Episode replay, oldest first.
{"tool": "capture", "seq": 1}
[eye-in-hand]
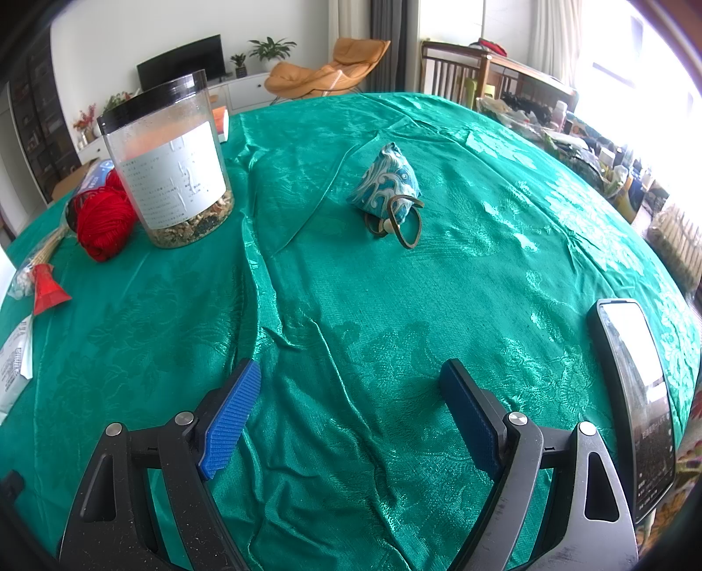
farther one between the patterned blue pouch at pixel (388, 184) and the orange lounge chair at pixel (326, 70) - the orange lounge chair
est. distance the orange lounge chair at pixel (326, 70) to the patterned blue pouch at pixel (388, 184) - 171.9 centimeters
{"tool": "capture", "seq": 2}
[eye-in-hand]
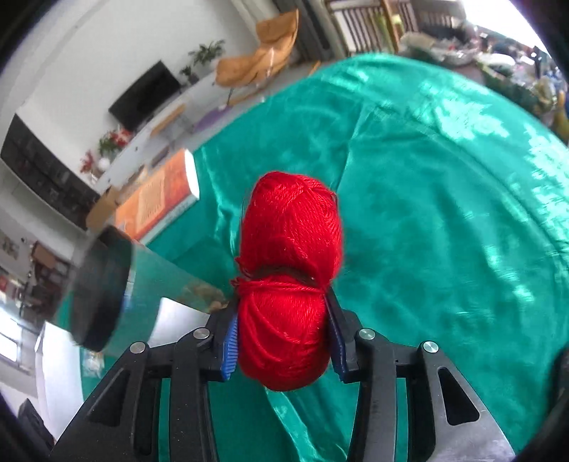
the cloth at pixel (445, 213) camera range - 13.8 centimeters
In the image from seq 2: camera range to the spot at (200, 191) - 29.7 centimeters
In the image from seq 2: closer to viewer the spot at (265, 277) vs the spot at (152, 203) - the spot at (265, 277)
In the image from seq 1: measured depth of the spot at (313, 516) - 7.7 centimeters
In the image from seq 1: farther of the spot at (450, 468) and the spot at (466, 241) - the spot at (466, 241)
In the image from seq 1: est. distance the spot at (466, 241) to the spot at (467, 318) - 6.3 centimeters
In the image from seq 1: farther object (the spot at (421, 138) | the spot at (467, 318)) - the spot at (421, 138)
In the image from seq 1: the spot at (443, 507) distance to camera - 7.7 centimeters
